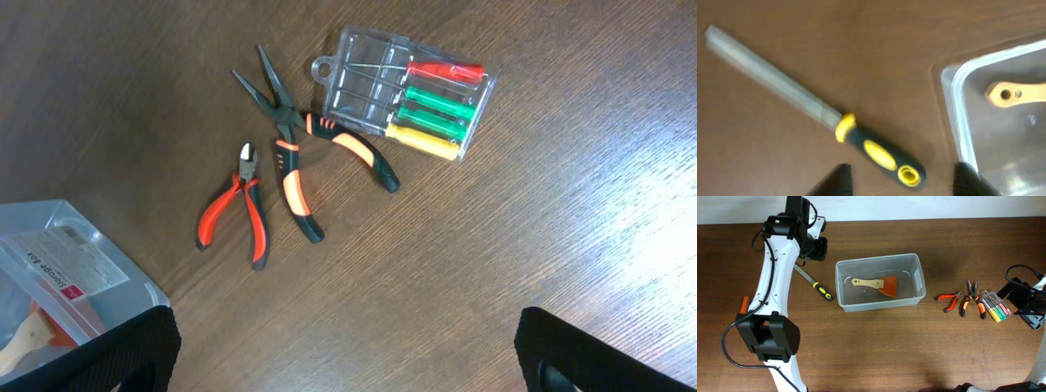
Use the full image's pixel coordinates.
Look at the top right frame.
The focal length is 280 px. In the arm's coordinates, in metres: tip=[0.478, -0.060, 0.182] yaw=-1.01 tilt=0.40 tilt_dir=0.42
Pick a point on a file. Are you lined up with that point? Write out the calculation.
File: pixel (792, 90)
Spot straight below the gripper: (893, 100)
Offset right in the picture: about -0.100 m
Offset up in the picture: about 0.011 m
Picture right, in the arm's axes = (cos(yaw), sin(yaw)) = (cos(-1.01), sin(-1.01)) = (0.532, -0.847)
Picture up, in the arm's axes = (-sin(yaw), cos(yaw)) = (0.847, 0.532)
Move = offset right * picture right + offset up * picture up = -0.100 * (0.532, -0.847) + 0.011 * (0.847, 0.532) = (-0.044, 0.091) m
Target = tip + move = (0.478, -0.060) + (-0.044, 0.091) = (0.434, 0.031) m
Length of the move = sqrt((-0.044)^2 + 0.091^2) = 0.101 m
Lined up (within 0.02 m)? 0.101 >= 0.02, so no
